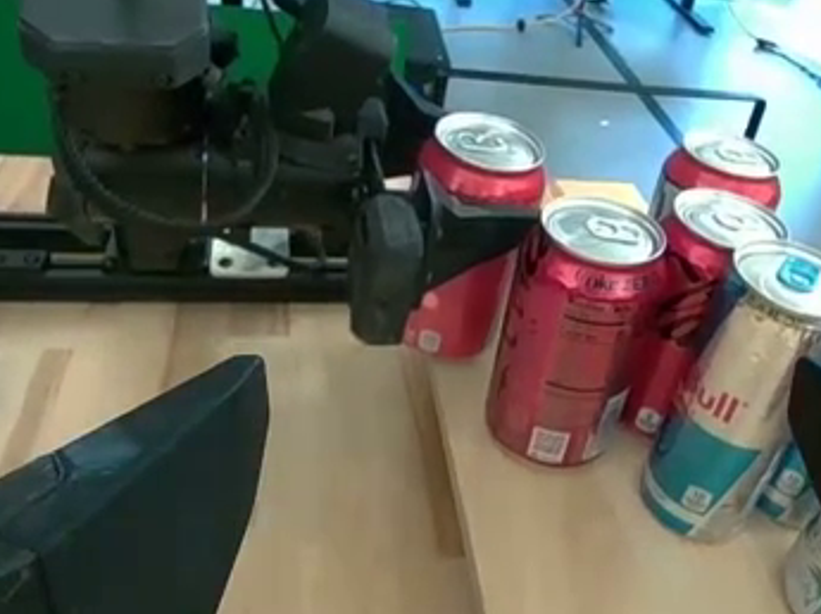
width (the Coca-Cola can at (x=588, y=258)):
56 mm.
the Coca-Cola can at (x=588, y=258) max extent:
123 mm.
